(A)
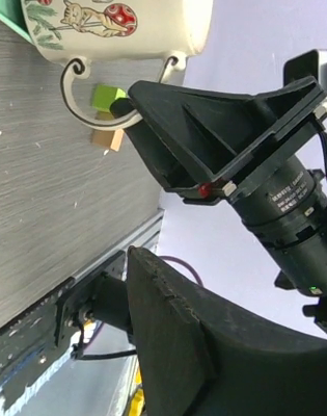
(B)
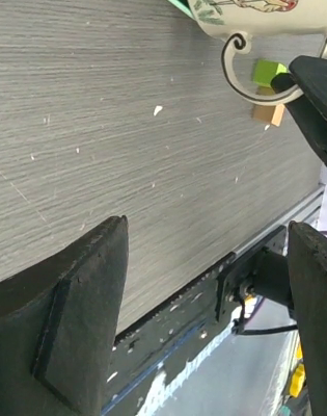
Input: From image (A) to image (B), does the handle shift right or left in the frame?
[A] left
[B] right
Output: B
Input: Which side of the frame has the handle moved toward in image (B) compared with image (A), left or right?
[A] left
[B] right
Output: B
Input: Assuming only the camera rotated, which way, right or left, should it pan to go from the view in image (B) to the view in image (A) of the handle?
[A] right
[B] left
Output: A
